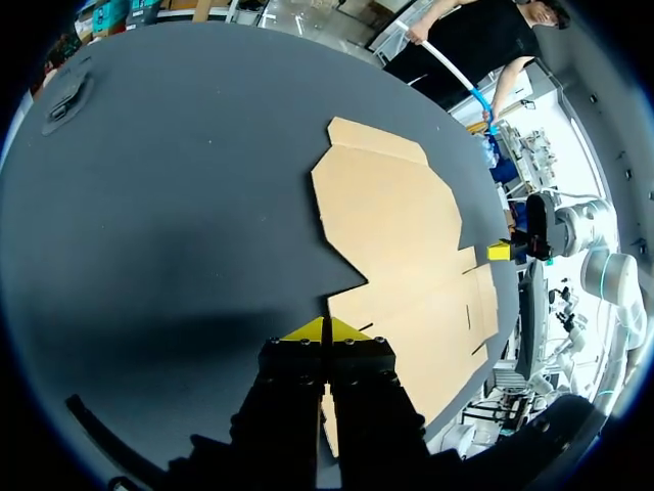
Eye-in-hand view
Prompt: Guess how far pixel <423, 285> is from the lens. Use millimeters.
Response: About 222 mm from the camera.

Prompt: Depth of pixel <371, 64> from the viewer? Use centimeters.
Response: I'd estimate 33.4 cm.

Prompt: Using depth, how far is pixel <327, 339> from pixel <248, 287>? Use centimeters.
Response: It's about 7.0 cm.

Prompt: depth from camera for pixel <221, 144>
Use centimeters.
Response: I'd say 14.7 cm.

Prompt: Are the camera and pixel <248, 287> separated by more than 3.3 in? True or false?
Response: True

